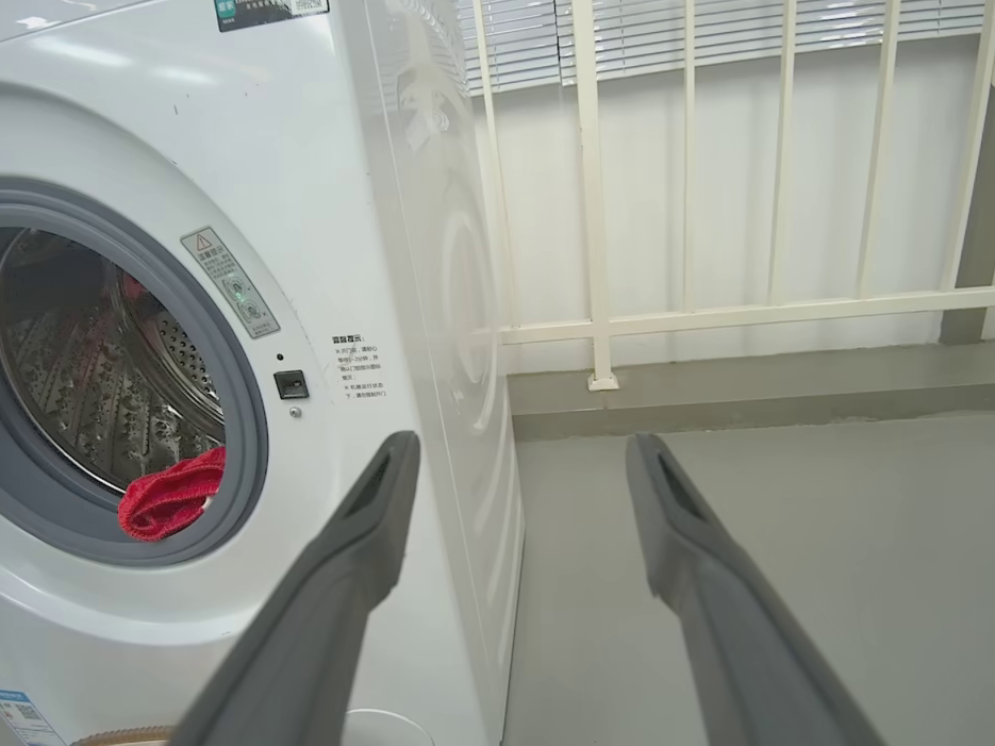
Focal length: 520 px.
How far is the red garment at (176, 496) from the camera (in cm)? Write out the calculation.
Real size: about 5.4 cm
Opposite edges: (165, 470), (188, 526)
Size in pixels = sqrt((188 - 165)^2 + (526 - 470)^2) = 61 px
Distance = focal length * real size / size in pixels = 520 * 5.4 / 61 = 46.0 cm
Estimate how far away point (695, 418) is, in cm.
107.5
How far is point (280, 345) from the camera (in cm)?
37.1
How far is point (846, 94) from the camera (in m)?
1.032
